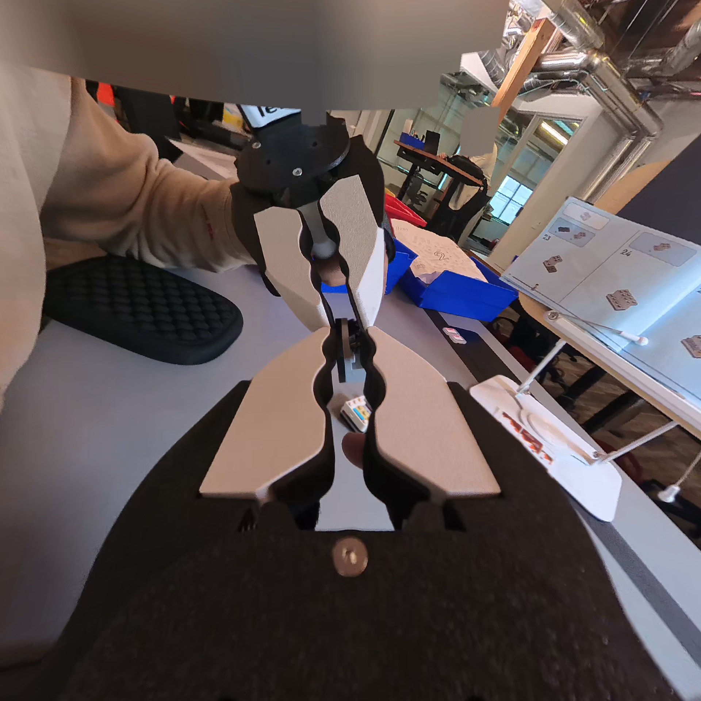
Give me the depth of point [413, 322]. Use m. Round it.
=> The camera's distance to point [413, 322] comes out to 0.6 meters.
Give me the depth of point [669, 122]. Use m. Round it.
=> The camera's distance to point [669, 122] comes out to 3.6 meters.
Give me the depth of point [415, 136]. Use m. Round it.
=> The camera's distance to point [415, 136] comes out to 3.3 meters.
Give me the depth of point [673, 65]. Use m. Round it.
=> The camera's distance to point [673, 65] comes out to 2.8 meters.
Give me the depth of point [399, 265]. Use m. Round it.
=> The camera's distance to point [399, 265] comes out to 0.6 meters.
